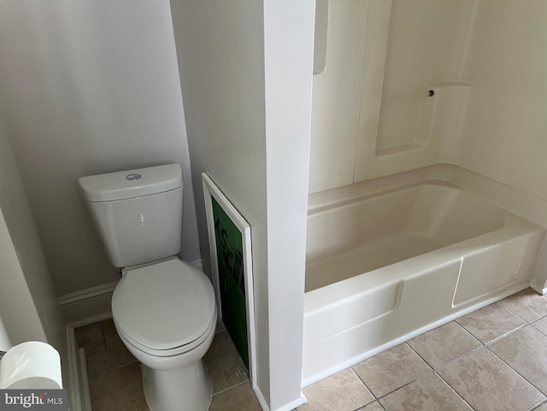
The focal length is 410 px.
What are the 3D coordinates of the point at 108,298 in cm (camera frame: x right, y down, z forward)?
(-84, 47, 206)

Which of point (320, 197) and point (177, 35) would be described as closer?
point (177, 35)

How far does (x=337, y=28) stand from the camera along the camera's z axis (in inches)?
74.1

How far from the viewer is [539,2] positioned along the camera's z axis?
6.14 ft

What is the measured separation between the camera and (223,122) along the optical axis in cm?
137

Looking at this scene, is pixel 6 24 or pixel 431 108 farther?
pixel 431 108

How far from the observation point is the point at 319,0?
5.90 feet

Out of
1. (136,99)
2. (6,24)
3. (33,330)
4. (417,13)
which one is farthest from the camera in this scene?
(417,13)

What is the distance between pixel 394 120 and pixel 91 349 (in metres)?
1.97

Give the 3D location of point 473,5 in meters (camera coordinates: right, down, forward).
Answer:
(1.07, -1.07, 2.17)

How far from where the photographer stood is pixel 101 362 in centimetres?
183

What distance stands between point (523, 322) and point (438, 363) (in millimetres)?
564

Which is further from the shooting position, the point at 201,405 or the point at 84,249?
the point at 84,249

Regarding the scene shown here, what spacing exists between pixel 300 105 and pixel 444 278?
1.21m

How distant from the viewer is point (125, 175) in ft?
5.64

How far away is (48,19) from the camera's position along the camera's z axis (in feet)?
4.96

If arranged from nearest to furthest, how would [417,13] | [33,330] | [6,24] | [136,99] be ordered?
[33,330]
[6,24]
[136,99]
[417,13]

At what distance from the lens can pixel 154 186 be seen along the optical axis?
1675 mm

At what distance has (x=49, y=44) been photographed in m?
1.54

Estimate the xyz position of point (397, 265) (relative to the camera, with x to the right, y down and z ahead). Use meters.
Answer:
(0.54, 0.26, 1.78)

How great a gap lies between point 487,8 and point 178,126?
171 cm

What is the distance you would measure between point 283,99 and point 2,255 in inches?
34.0

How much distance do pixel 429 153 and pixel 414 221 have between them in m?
0.42
